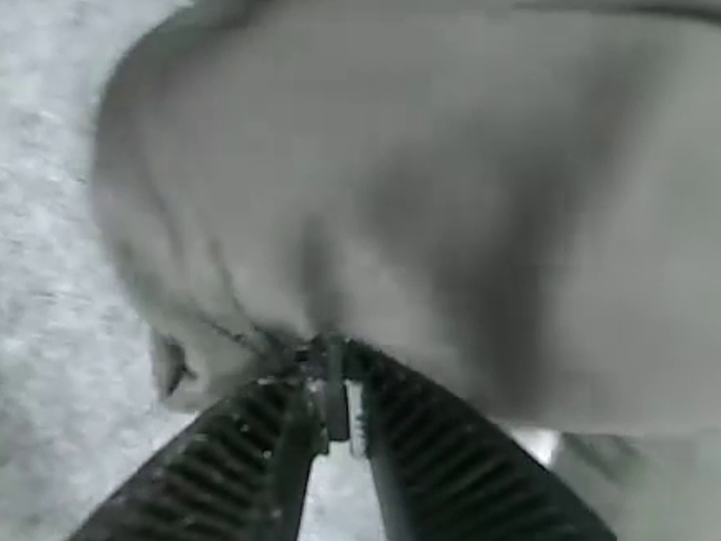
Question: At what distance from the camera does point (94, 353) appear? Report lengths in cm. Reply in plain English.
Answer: That's 16.4 centimeters.

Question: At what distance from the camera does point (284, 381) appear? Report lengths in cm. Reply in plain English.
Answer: That's 12.0 centimeters.

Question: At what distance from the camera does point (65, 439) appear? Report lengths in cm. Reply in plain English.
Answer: That's 17.5 centimeters.

